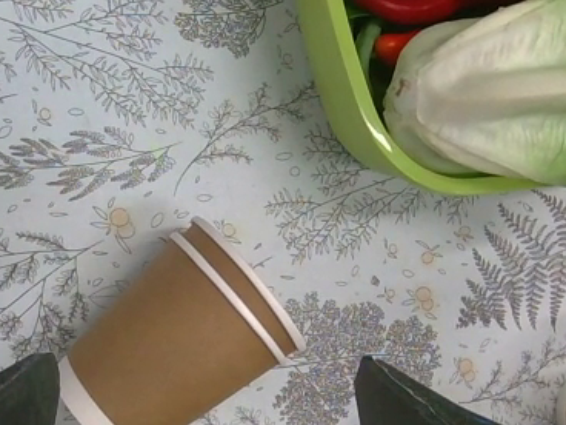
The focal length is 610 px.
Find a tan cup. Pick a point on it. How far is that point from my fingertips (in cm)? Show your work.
Where the fingertips would meet: at (206, 371), depth ~ 14.9 cm
Tan cup: at (199, 327), depth ~ 27.5 cm
Ahead = object depth - fingertip depth = 27.5 - 14.9 = 12.6 cm
Right of the fingertips ~ -0.5 cm
Down from the fingertips ~ -0.5 cm
Straight-line distance = sqrt(ahead**2 + right**2 + down**2) = sqrt(12.6**2 + (-0.5)**2 + (-0.5)**2) = 12.6 cm
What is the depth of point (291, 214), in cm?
36.6
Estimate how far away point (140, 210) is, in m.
0.340
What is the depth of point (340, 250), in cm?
37.6
